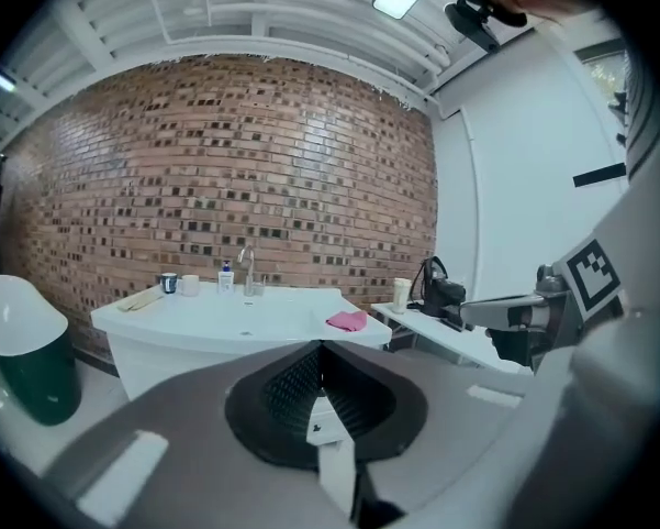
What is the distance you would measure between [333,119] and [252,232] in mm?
919

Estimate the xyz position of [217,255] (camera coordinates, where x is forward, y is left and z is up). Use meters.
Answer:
(0.768, 0.588, 0.045)

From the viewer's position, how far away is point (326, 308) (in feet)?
2.54

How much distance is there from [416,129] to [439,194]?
64.3 cm

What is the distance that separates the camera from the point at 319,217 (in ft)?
3.10

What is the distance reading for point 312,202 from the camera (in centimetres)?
91.9

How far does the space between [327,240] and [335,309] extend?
418 mm

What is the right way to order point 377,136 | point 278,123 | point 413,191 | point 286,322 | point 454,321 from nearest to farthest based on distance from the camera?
point 286,322 → point 454,321 → point 278,123 → point 377,136 → point 413,191

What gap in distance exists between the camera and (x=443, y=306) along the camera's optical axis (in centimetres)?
80.4

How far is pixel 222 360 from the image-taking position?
393 mm

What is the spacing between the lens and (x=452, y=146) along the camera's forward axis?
110.3 cm

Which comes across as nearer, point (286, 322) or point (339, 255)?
point (286, 322)

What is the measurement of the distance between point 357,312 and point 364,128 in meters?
1.23

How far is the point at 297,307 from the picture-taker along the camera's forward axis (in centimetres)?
73.8

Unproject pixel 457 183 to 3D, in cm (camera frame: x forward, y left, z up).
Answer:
(112.7, -107.9, 67.9)

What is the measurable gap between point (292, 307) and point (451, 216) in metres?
1.42

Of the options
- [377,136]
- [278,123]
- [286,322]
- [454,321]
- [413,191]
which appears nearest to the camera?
[286,322]

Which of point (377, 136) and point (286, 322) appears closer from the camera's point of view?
point (286, 322)

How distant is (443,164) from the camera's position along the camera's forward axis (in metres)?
1.23

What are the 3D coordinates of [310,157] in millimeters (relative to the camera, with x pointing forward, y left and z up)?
(881, 113, 636)

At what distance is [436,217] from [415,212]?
296mm

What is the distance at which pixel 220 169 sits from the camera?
71.2 centimetres

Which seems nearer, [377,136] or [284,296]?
[284,296]
